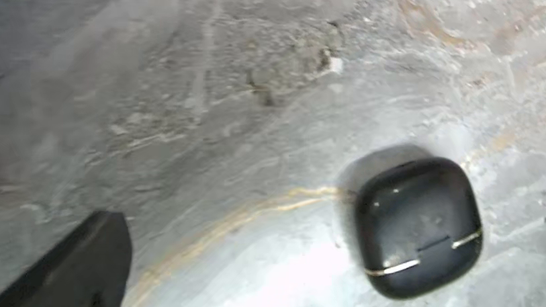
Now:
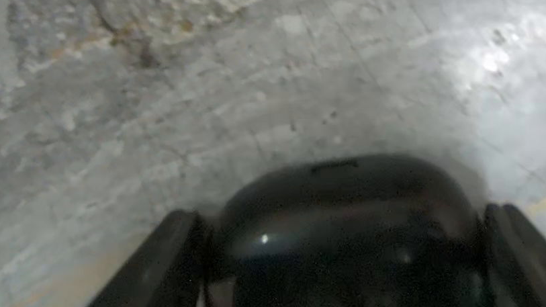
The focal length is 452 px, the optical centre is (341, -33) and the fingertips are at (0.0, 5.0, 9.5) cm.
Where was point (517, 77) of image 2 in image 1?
[435, 120]
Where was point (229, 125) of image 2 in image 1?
[304, 138]
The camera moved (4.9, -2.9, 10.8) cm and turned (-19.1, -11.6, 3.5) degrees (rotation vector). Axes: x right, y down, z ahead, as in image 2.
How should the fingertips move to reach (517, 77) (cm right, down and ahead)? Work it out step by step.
Match in image 1: (435, 120)
Lens distortion: small, but non-square pixels can throw off triangulation
Estimated depth ≈ 9.5 cm
Right of the camera = (x - centre x) × depth / focal length = (517 - 341) × 9.5 / 452 = 3.7 cm
Down from the camera = (y - centre y) × depth / focal length = (77 - (-33)) × 9.5 / 452 = 2.3 cm
Offset = (right, down, depth) - fingertips = (3.7, 2.3, 9.5) - (0.0, 5.0, 9.5) = (3.7, -2.7, 0.0) cm
Is that point where the fingertips would close? no
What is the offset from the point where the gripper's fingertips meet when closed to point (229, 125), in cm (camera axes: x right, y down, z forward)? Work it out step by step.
Match in image 1: (304, 138)
Lens distortion: small
Corrected for the turn = (304, 138) rotated by (19.1, 11.6, -3.5) degrees = (402, -21)
Parallax in x = 402 - 229 = 173 px
Pixels from centre = 402 - 341 = 61 px
Depth = (focal length × move right - pixels from centre × move ahead) / parallax = (452 × 4.9 - 61 × 10.8) / 173 = (2214.8 - 658.8) / 173 = 1556 / 173 = 9.0 cm
Right of the camera ≈ -2.2 cm
Down from the camera ≈ 2.9 cm
Offset = (right, down, depth) - fingertips = (-2.2, 2.9, 9.0) - (0.0, 5.0, 9.5) = (-2.2, -2.1, -0.5) cm
Is that point where the fingertips would close? no
